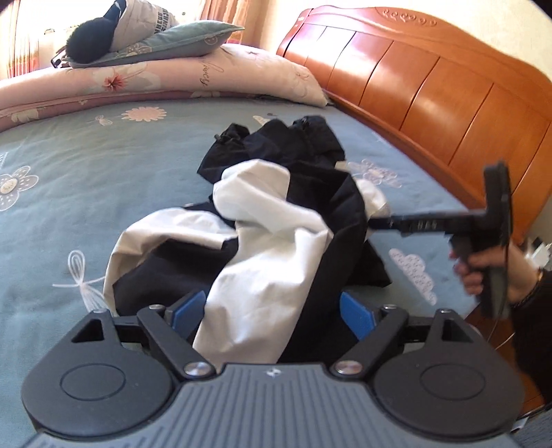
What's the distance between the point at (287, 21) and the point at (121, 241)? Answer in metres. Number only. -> 2.040
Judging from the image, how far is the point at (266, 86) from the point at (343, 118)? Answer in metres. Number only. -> 0.367
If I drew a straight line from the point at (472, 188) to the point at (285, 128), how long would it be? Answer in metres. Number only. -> 0.722
